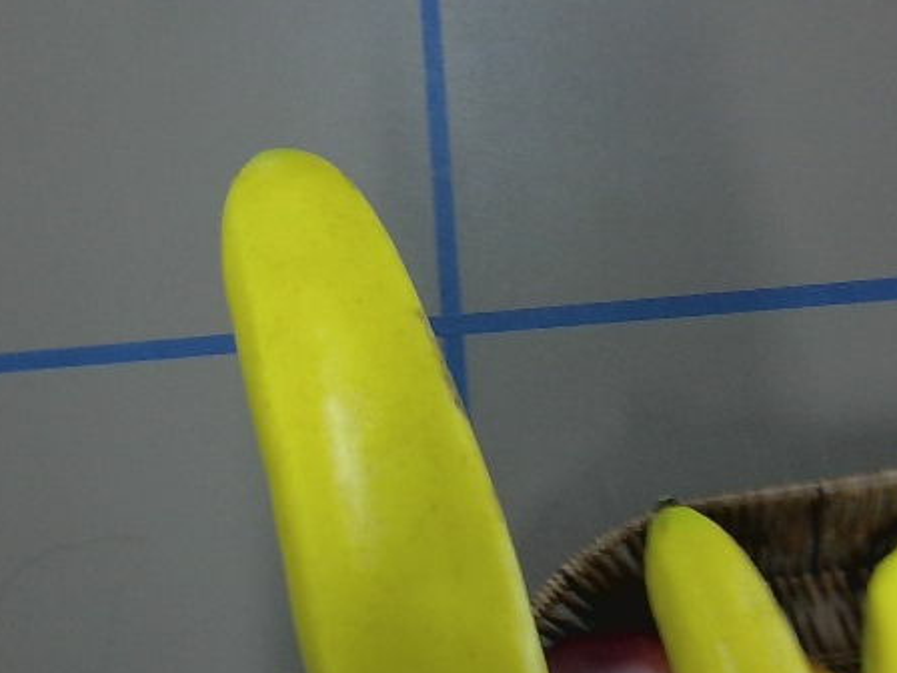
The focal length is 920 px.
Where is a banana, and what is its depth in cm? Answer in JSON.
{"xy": [425, 667], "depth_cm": 11.8}
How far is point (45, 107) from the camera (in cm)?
51.8
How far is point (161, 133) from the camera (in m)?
0.499
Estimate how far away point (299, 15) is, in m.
0.501
